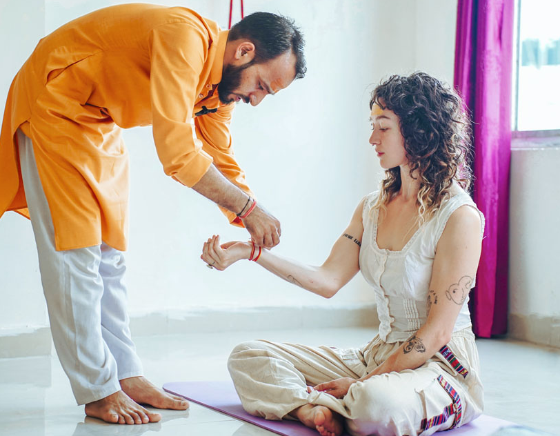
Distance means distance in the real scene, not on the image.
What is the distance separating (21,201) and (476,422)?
163 centimetres

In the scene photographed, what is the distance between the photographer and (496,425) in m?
2.31

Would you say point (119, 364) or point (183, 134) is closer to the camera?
point (183, 134)

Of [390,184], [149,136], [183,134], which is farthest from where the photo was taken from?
[149,136]

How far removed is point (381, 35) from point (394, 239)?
266 centimetres

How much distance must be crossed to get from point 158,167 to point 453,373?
2.28 meters

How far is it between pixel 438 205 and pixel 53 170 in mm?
1147

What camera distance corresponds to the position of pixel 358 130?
4653 millimetres

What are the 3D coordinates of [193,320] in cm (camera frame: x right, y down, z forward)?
(-47, 56, 416)

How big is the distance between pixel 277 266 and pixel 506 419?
893 mm

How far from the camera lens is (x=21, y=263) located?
3.43 metres

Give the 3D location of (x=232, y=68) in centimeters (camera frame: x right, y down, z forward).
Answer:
(-14, -44, 223)

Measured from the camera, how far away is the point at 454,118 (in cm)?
233

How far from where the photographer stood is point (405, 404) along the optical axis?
204 centimetres

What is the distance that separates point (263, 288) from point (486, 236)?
1.27m

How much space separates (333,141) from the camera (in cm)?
458

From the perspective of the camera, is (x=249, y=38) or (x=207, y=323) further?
(x=207, y=323)

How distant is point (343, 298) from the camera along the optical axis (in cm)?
462

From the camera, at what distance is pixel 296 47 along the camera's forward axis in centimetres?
224

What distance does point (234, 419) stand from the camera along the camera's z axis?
235 cm

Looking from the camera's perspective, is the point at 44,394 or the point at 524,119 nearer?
the point at 44,394

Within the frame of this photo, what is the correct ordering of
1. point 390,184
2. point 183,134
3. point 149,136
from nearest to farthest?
point 183,134
point 390,184
point 149,136

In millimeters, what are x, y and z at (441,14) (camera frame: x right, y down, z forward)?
(969, -1216, 4585)
